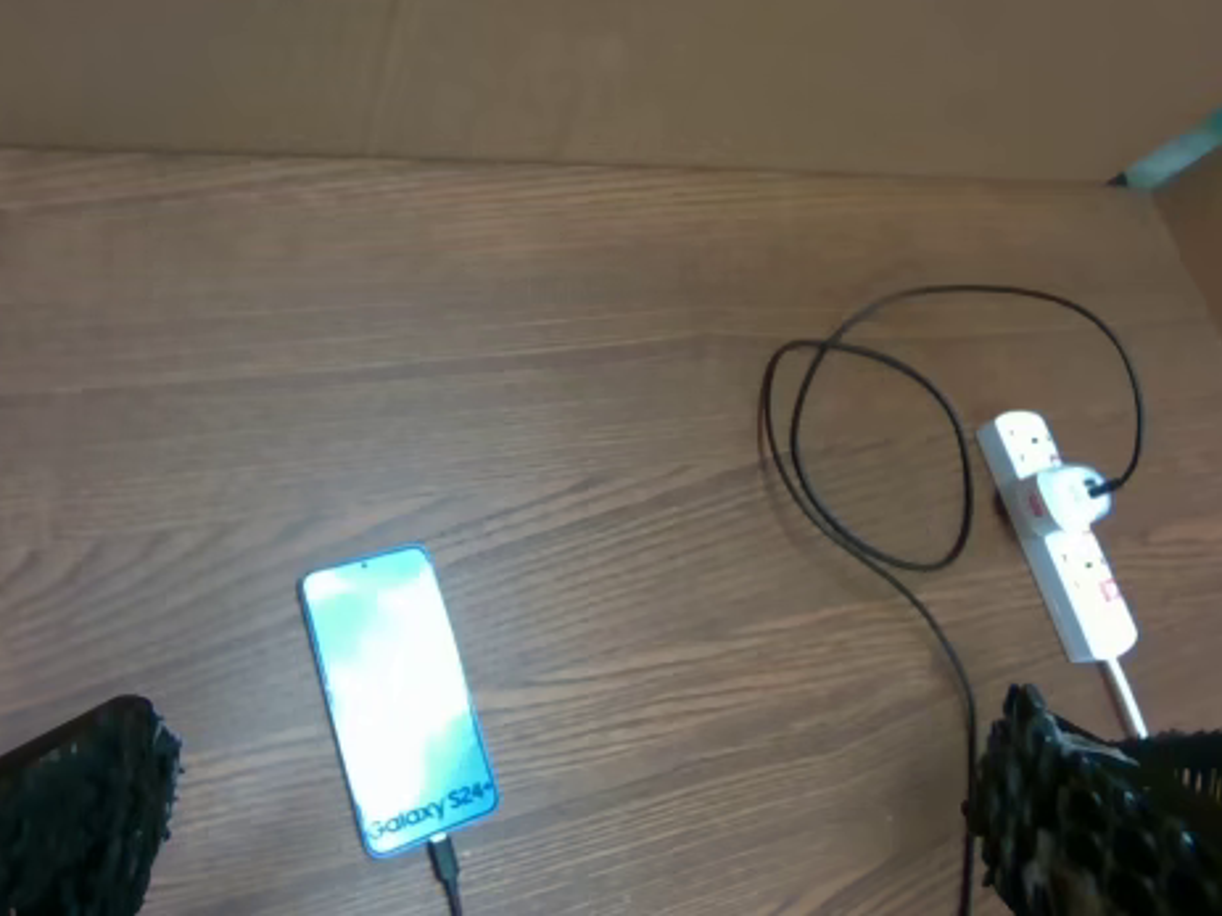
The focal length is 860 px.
Taking the camera as the origin, where is the socket? Express it as x, y, z in inches along x right, y up, z backward. -> 14.0, -0.2, -27.8
Please state where the phone is relative to the camera as three numbers (x, y, z) in inches, using axes x right, y up, z backward. -> -4.3, -5.6, -18.9
